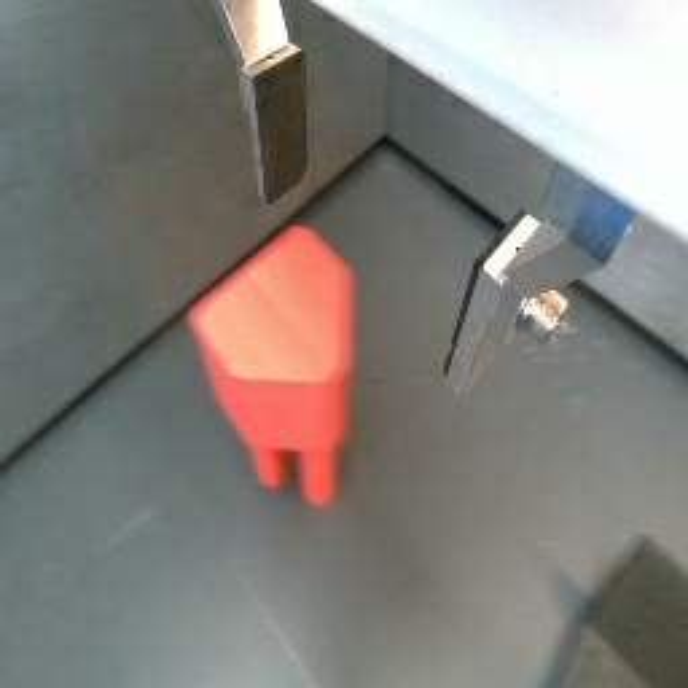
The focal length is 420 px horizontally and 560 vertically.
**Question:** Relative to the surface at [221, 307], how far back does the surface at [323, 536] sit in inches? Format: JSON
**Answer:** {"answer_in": 2.6}

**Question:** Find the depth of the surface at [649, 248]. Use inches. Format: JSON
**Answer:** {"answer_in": 10.2}

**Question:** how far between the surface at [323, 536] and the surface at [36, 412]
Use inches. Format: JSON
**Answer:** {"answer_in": 6.5}

